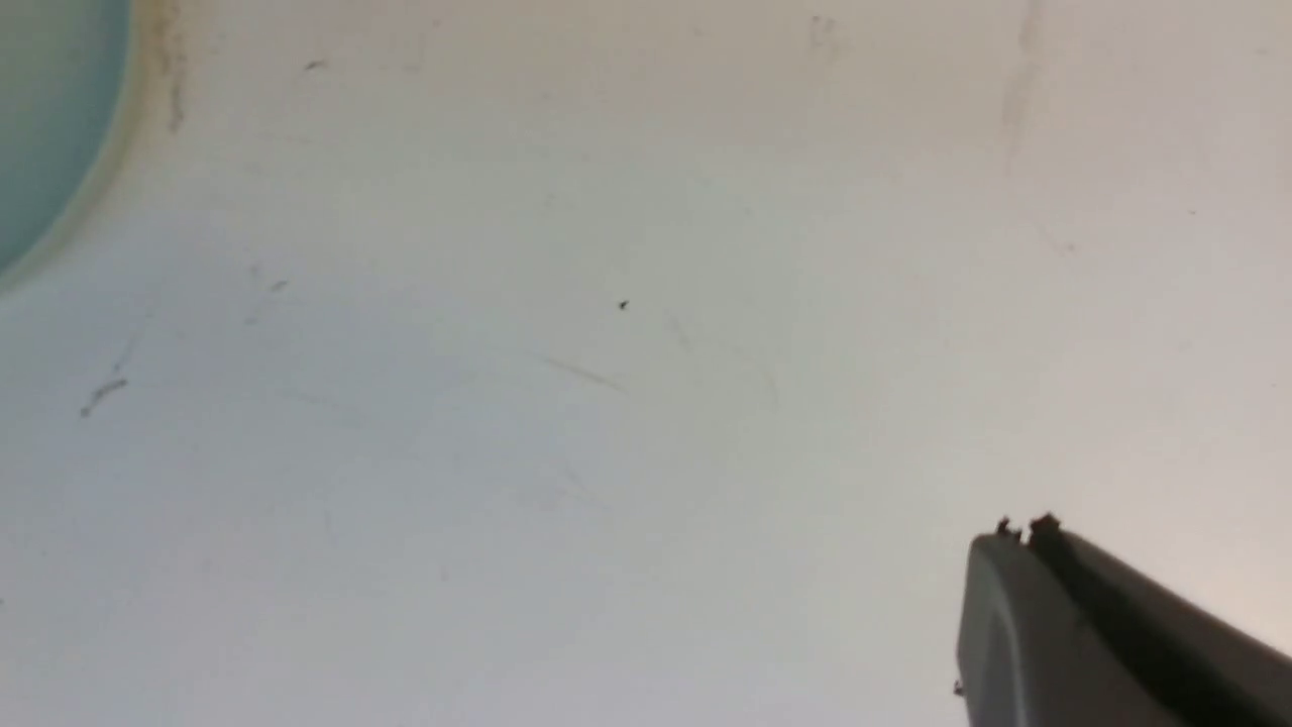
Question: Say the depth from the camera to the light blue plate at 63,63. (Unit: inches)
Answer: 11.4

